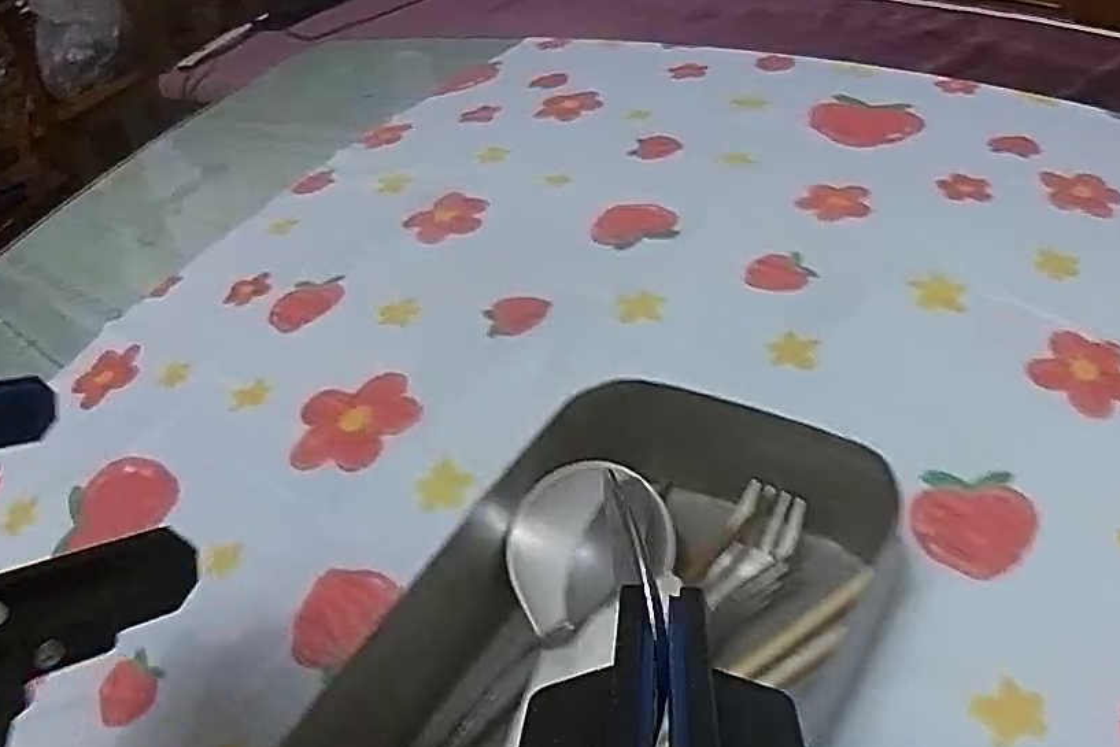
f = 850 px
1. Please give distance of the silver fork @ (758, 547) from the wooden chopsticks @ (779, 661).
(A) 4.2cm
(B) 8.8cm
A
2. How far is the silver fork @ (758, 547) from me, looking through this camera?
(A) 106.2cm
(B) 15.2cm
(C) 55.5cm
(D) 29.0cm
D
